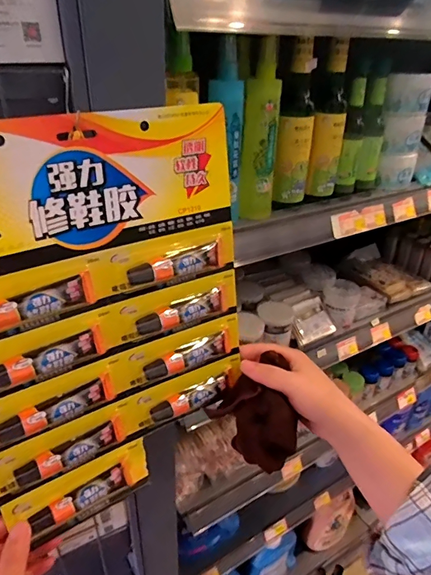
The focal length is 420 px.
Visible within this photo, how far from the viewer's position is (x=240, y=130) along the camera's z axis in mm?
494

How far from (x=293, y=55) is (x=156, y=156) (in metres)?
0.289

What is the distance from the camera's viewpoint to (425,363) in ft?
3.864

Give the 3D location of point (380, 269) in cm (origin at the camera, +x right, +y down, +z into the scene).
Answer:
(39.7, -4.2, 100.6)

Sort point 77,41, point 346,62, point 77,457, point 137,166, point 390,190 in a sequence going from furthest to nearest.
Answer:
point 390,190 → point 346,62 → point 77,457 → point 137,166 → point 77,41

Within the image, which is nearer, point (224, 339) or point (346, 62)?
point (224, 339)

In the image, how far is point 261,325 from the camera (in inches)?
28.22

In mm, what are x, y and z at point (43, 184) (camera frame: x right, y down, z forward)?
(-124, -74, 302)

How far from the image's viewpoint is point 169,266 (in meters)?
0.356

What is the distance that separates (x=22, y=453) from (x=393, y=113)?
0.659 m

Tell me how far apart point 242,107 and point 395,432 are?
1203 mm

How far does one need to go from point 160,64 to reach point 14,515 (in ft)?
1.277

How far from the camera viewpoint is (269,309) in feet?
2.437

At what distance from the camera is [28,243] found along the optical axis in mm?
306

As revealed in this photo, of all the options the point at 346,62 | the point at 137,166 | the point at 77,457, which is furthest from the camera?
the point at 346,62

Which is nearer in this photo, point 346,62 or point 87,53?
point 87,53

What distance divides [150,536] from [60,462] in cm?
37.7

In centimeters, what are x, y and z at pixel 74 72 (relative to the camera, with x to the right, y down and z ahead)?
(-9.8, -15.0, 29.1)

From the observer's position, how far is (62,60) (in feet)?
0.946

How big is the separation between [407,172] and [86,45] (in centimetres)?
58.1

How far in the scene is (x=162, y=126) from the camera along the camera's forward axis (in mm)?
332

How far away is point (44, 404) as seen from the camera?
0.344 meters
